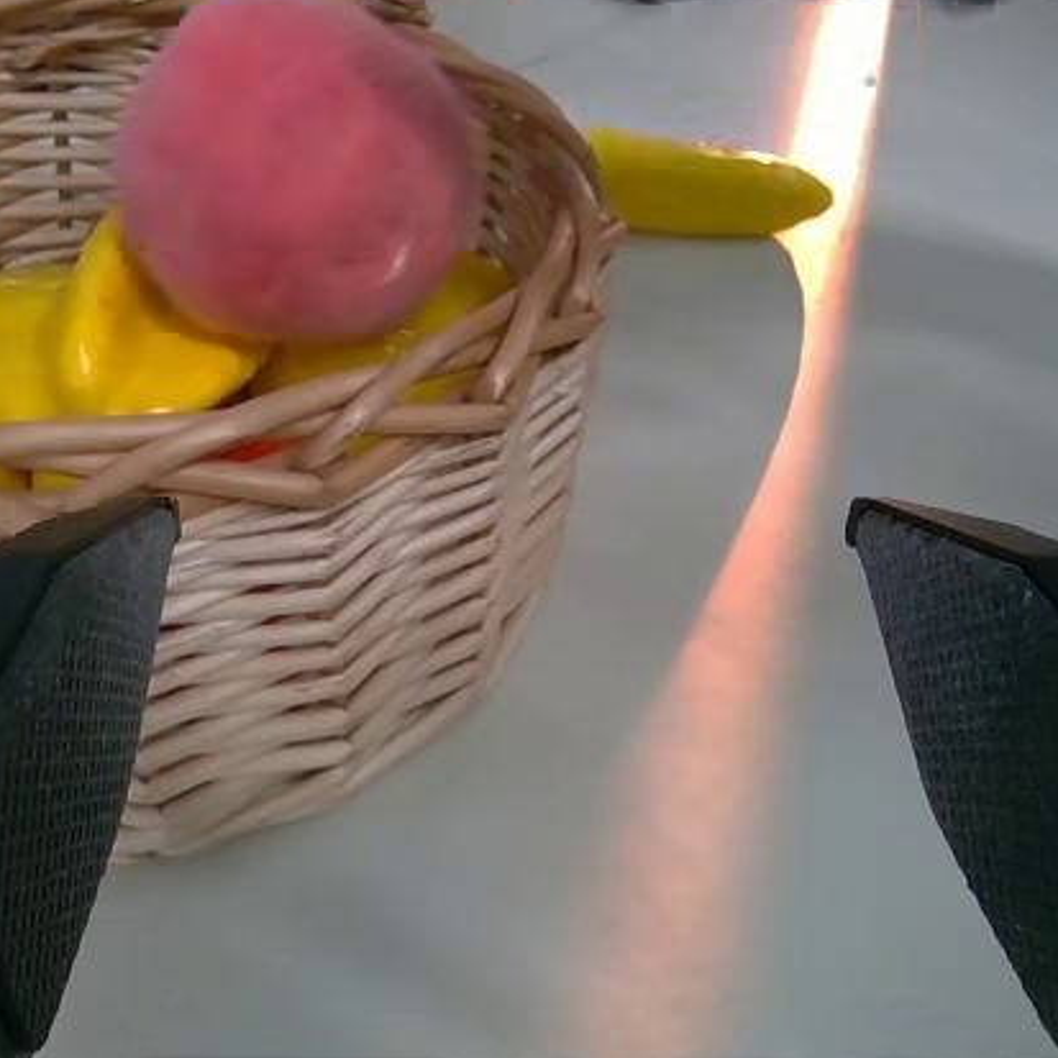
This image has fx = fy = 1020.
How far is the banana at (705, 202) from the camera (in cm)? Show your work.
True size ≈ 3.5 cm
Edge pixels: (700, 236), (714, 144)
Size in the image = √((714 − 700)² + (236 − 144)²) = 93 px
Distance = focal length × true size ÷ size in the image = 1020 × 3.5 ÷ 93 = 38.4 cm
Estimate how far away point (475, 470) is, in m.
0.171
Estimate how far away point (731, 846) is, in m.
0.199
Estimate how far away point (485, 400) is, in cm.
16.1
